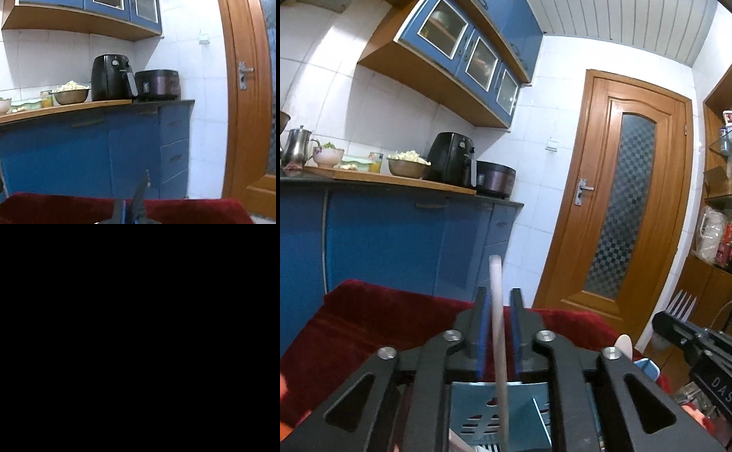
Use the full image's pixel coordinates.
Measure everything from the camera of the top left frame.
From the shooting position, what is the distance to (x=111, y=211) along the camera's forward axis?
0.368m

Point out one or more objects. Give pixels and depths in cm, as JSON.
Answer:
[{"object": "fork", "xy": [139, 198], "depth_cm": 10.8}]

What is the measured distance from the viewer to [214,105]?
51.87 inches

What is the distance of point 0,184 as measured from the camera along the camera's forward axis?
0.145 m

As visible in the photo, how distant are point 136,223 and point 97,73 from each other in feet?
3.751

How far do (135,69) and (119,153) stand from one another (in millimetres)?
995

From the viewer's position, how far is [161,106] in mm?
1150

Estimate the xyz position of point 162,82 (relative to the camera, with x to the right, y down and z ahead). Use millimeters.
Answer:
(157, -200, 1303)

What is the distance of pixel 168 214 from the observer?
0.348 meters

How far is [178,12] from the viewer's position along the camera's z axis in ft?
4.620

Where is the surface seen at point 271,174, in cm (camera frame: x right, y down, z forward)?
(88.9, 36.4, 106.6)

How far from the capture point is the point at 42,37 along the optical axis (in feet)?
3.609

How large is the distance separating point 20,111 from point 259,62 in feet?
4.462

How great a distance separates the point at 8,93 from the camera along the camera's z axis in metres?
0.951

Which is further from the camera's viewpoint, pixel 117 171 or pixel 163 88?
pixel 163 88

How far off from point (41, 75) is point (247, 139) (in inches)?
53.48

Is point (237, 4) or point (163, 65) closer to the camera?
point (237, 4)

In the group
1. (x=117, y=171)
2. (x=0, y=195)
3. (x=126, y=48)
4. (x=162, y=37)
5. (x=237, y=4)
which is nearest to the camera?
(x=0, y=195)
